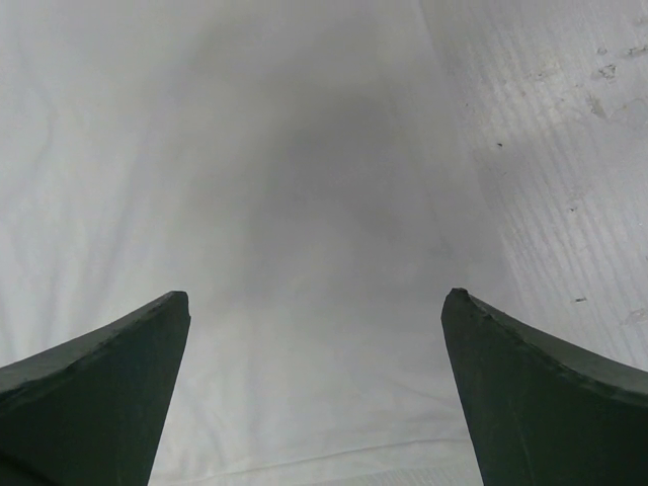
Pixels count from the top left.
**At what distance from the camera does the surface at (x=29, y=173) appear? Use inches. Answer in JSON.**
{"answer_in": 9}

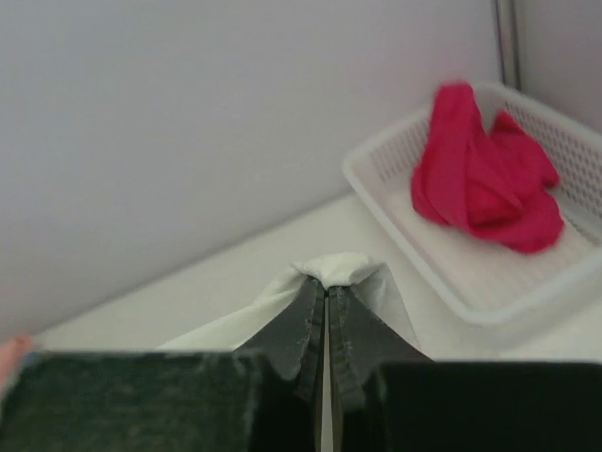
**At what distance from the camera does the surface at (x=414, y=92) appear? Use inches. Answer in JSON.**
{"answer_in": 25}

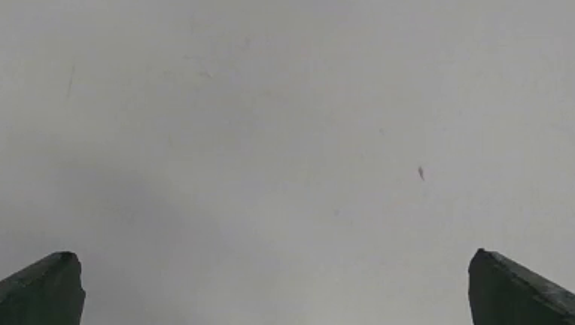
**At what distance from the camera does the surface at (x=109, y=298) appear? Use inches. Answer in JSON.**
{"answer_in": 12}

